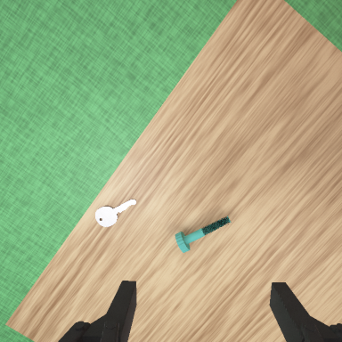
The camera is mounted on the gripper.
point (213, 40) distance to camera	26 centimetres
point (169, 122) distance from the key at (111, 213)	13 centimetres
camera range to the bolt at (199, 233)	29 centimetres
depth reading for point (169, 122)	28 centimetres
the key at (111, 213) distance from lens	31 centimetres
